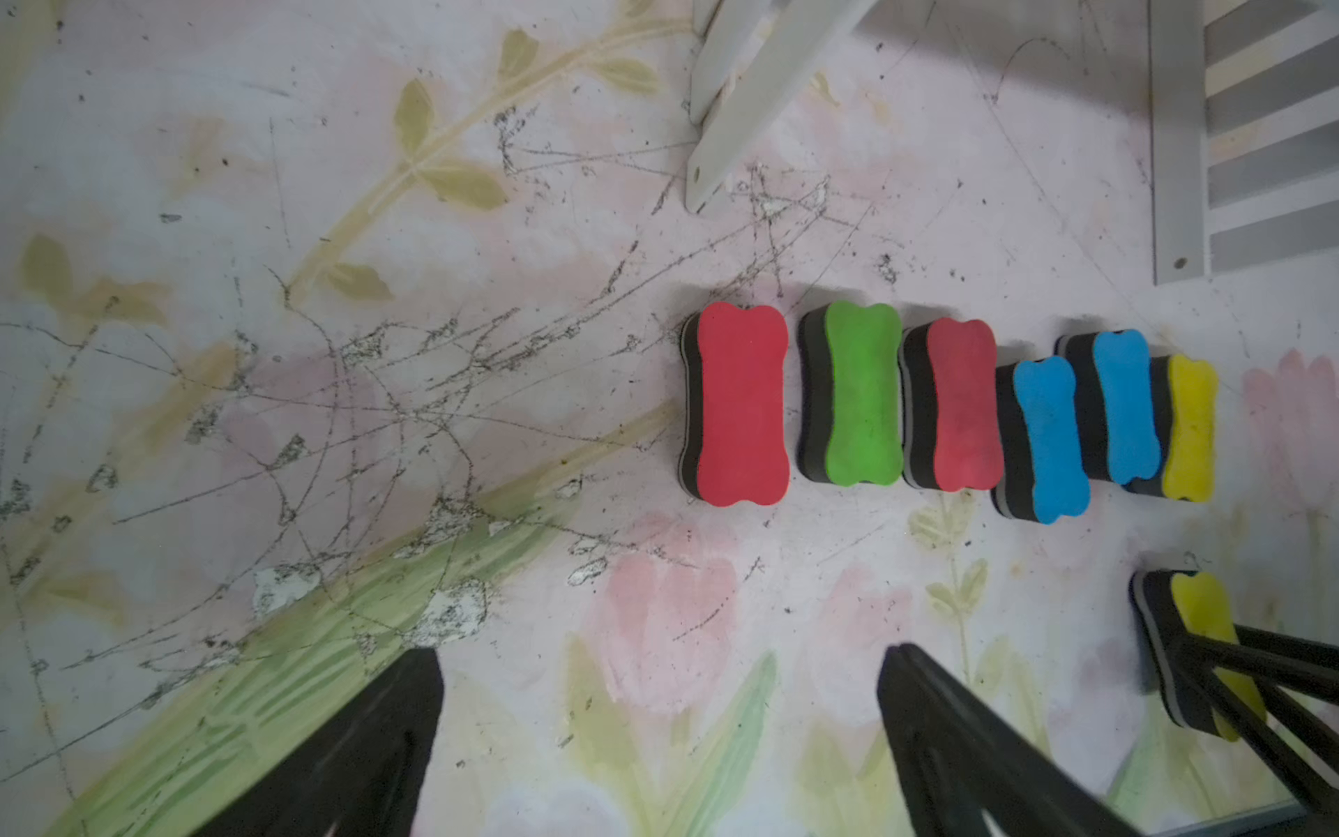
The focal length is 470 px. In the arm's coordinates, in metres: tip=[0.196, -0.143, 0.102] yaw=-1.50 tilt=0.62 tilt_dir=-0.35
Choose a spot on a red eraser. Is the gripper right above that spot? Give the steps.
Red eraser: at (736, 341)
Spot straight below the gripper: (597, 569)
Offset right in the image ≈ 0.049 m
Offset up in the image ≈ 0.081 m
Image right, in the arm's axes = (cos(yaw), sin(yaw)) = (cos(-1.50), sin(-1.50)) = (0.071, -0.997)
Image up, in the arm's axes = (-sin(yaw), cos(yaw)) = (0.997, 0.071)
Move = offset right × image right + offset up × image up = 0.049 × (0.071, -0.997) + 0.081 × (0.997, 0.071) = (0.084, -0.043) m
Target = tip + move = (0.196, -0.143) + (0.084, -0.043) = (0.280, -0.186) m
Distance to move = √(0.084² + (-0.043)²) = 0.094 m
Lined up (within 0.02 m)? 0.094 ≥ 0.02, so no
